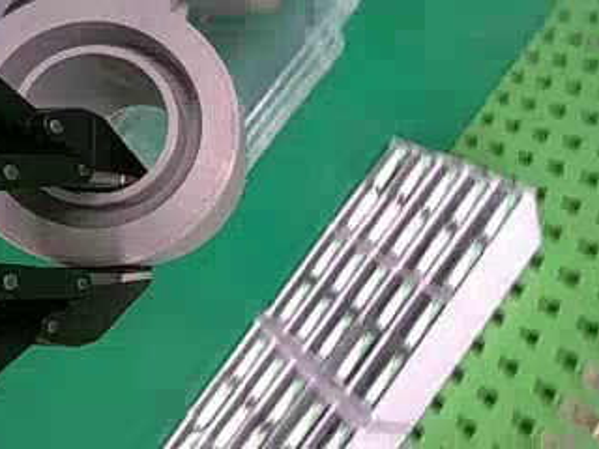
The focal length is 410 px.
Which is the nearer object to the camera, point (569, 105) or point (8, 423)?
point (8, 423)

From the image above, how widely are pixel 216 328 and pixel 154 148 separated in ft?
0.965

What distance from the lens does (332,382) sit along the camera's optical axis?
0.491 m

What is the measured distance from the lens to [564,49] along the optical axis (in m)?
0.697

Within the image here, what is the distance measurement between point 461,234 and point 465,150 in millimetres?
286

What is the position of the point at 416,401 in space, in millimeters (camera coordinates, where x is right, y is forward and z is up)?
(154, 522, -233)

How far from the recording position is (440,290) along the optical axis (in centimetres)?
47.0

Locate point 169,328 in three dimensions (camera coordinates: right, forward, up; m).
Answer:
(-0.160, 0.502, -0.128)

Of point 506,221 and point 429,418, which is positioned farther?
point 429,418

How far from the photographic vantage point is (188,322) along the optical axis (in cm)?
51.7

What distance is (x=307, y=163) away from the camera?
1.750 ft

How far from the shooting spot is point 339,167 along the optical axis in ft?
1.876

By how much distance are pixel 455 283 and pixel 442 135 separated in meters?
0.331

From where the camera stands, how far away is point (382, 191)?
1.888 ft

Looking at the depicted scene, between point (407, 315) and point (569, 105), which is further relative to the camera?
point (569, 105)

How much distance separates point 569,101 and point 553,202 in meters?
0.191

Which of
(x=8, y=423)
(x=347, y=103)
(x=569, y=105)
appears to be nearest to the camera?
(x=8, y=423)

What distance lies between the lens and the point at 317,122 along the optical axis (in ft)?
1.685

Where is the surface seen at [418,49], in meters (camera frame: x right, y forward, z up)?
(0.170, 0.571, 0.250)

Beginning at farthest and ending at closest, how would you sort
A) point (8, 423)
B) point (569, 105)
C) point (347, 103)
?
point (569, 105) > point (347, 103) > point (8, 423)

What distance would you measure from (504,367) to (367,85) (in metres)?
0.429

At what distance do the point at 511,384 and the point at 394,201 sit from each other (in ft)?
0.950

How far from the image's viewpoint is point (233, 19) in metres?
0.368
